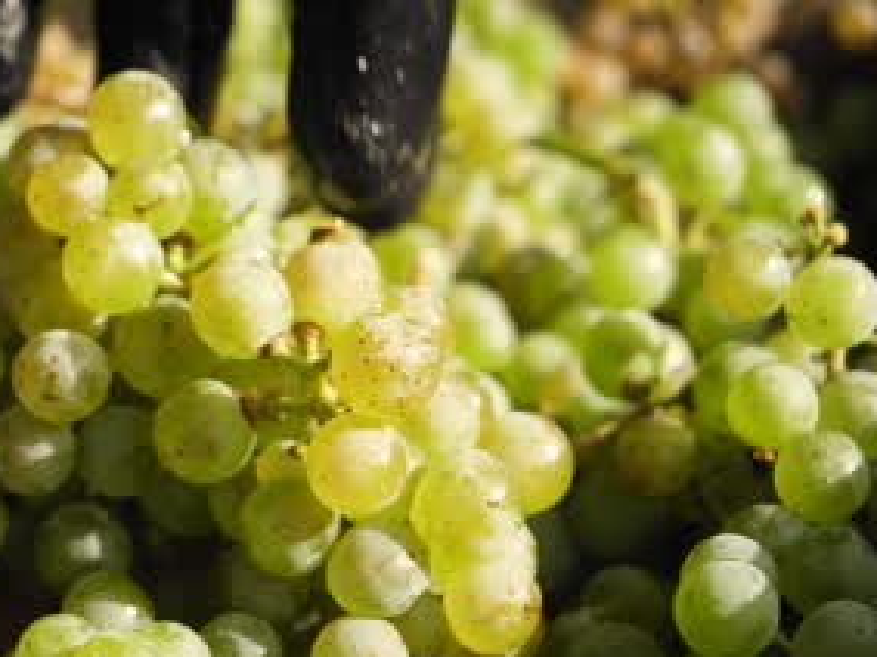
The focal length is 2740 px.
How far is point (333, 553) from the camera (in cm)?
34.1
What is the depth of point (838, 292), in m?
0.355
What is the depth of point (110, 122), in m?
0.357
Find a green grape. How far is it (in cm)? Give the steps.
Position in the image: (392, 361)
Edges: (342, 398), (447, 320)
Size in pixels = sqrt((447 - 342)^2 + (398 - 320)^2) = 131 px
True size ≈ 1.6 cm
Distance = focal length * true size / size in pixels = 2740 * 1.6 / 131 = 33.5 cm
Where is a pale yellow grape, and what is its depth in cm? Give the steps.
Position in the image: (357, 466)
Edges: (308, 450), (404, 481)
Size in pixels = sqrt((404 - 308)^2 + (481 - 450)^2) = 101 px
True size ≈ 1.2 cm
Distance = focal length * true size / size in pixels = 2740 * 1.2 / 101 = 32.6 cm
